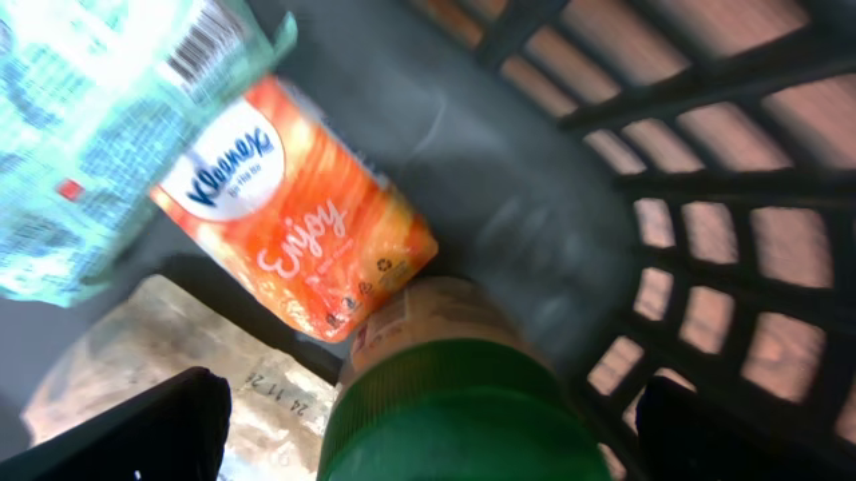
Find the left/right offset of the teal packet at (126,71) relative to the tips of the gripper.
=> 0.090 m to the left.
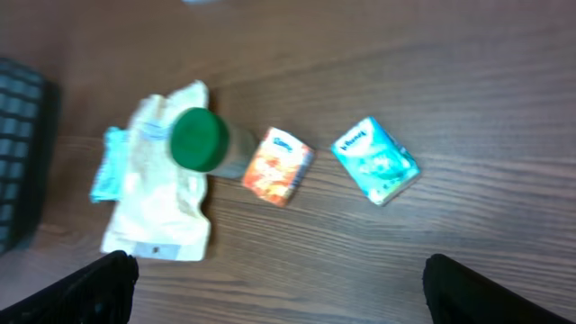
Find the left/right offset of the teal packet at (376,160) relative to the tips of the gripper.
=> 0.084 m to the right.
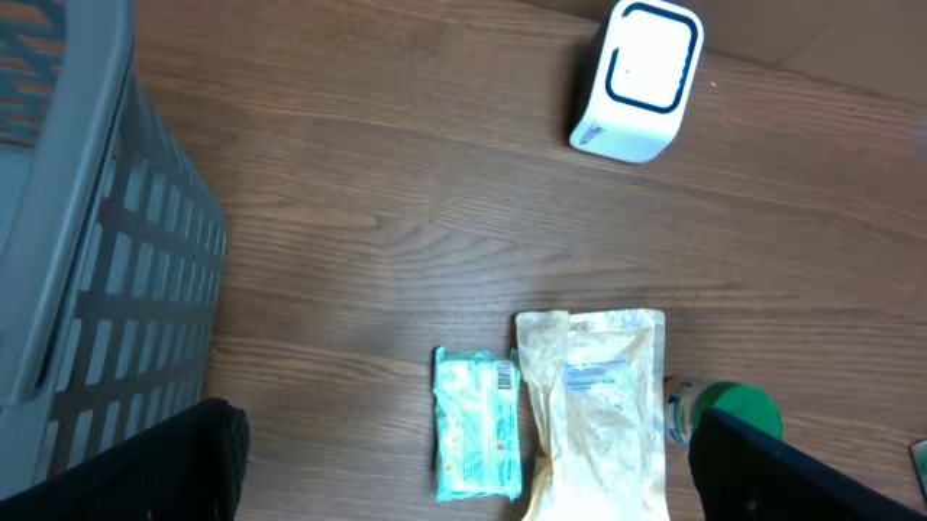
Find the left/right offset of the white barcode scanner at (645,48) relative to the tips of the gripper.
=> 0.159 m to the right.
